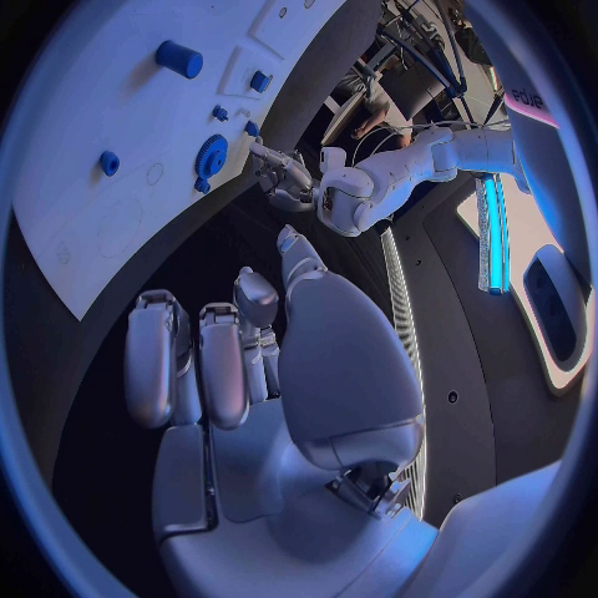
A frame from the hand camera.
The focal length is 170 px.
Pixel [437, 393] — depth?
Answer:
It's about 97.6cm away.
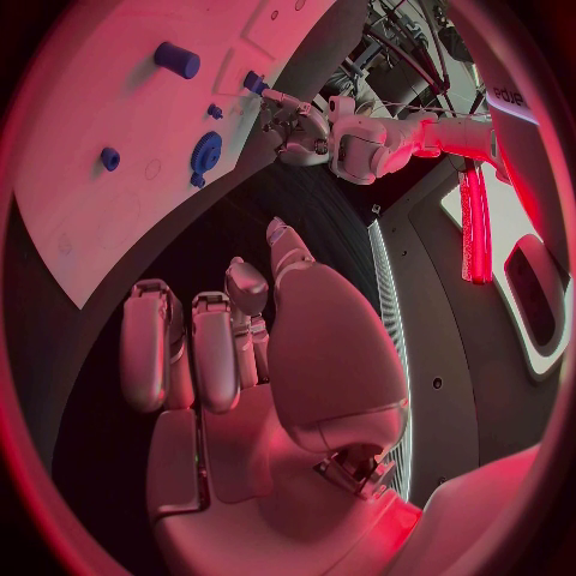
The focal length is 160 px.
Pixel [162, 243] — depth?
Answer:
It's about 27.8cm away.
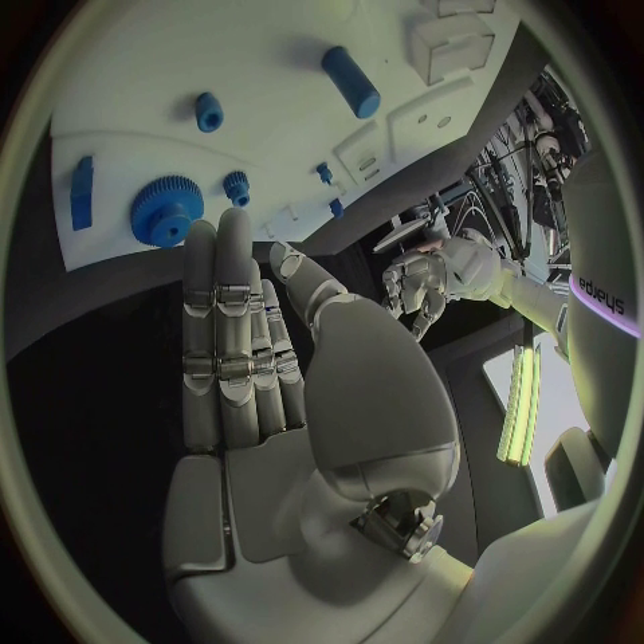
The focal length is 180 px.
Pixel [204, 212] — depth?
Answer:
It's about 14.5cm away.
